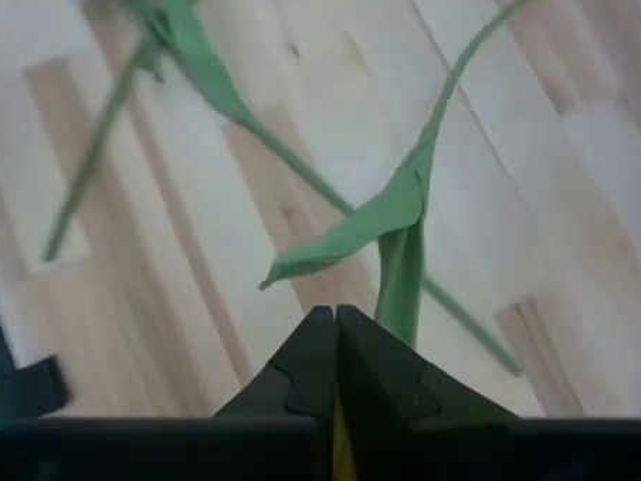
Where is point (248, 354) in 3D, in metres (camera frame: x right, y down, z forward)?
(-0.036, 0.057, 0.229)

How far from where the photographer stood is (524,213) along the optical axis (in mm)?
256

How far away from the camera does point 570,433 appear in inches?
1.44

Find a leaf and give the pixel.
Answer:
[345, 241]

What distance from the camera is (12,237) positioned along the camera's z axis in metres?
0.226

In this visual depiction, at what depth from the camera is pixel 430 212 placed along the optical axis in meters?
0.251

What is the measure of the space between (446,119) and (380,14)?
0.237 ft

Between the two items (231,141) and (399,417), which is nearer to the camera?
(399,417)

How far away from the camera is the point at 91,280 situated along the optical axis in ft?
0.744

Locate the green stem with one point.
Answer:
(397,290)

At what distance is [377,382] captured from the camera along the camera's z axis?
0.070m

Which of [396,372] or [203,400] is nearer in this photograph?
[396,372]

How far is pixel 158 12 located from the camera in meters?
0.247

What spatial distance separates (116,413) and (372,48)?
23.7 cm

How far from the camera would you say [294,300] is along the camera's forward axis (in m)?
0.236

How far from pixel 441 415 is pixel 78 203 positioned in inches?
8.97

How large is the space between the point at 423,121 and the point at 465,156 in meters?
0.030

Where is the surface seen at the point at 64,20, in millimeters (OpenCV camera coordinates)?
(-144, -124, 249)

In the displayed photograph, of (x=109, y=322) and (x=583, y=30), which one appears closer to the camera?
(x=109, y=322)
